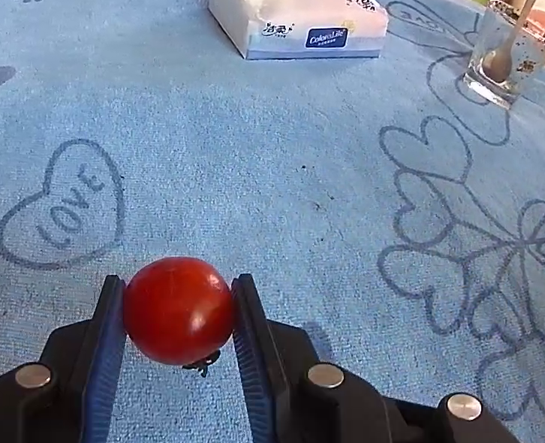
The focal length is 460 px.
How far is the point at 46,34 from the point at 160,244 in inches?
8.22

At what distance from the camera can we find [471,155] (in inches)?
11.44

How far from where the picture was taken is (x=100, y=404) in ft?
0.256

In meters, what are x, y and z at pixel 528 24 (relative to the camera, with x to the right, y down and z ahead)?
(0.240, -0.163, 0.342)

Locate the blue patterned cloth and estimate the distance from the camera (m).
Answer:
(183, 141), 0.241 m

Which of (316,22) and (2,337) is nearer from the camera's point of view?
(2,337)

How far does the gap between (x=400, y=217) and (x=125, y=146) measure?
14.9 centimetres

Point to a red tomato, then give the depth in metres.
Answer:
(179, 310), 0.107 metres

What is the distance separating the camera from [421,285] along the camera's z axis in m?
0.210

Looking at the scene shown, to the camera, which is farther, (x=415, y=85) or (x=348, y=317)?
(x=415, y=85)

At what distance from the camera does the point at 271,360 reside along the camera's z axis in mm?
89

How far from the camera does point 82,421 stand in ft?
0.229

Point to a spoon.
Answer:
[518,23]

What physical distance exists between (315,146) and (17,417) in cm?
22.2

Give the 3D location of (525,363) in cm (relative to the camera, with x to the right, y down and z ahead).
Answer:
(12.4, 6.9, 19.0)

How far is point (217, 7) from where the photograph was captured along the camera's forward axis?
34.2 centimetres

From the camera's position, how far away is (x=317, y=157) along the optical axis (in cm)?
25.6

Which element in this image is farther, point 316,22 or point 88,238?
point 316,22

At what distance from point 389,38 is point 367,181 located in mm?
220

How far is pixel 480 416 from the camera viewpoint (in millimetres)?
72
